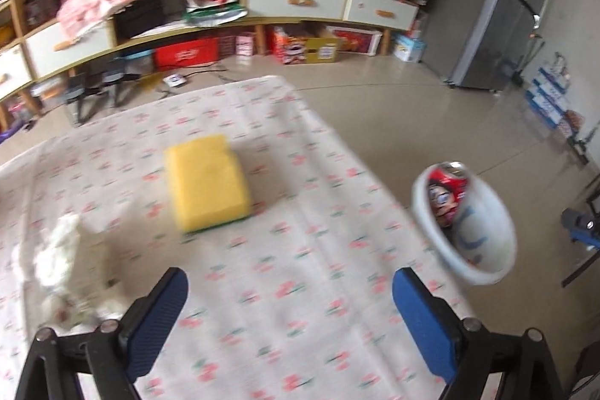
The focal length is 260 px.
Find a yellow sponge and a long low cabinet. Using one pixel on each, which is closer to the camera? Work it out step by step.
Yellow sponge: pixel (207, 183), depth ≈ 21.1 cm
Long low cabinet: pixel (292, 2), depth ≈ 87.1 cm
Depths: 21.1 < 87.1
Closer: yellow sponge
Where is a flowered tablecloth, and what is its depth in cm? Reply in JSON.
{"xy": [279, 357], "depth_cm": 16.5}
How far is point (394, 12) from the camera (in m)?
1.032
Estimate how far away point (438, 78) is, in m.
1.294
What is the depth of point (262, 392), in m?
0.148
